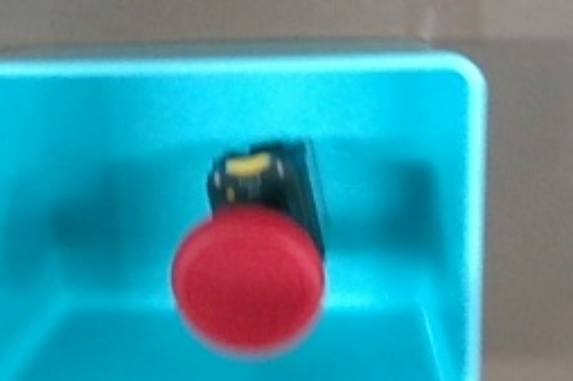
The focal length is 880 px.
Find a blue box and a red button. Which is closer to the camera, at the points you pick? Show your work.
Blue box: pixel (55, 170), depth ≈ 28.9 cm
Red button: pixel (247, 267), depth ≈ 21.1 cm
Comparison: 21.1 < 28.9
Answer: red button
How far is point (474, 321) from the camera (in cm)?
22.5
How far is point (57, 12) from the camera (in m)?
0.279
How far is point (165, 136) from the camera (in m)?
0.286
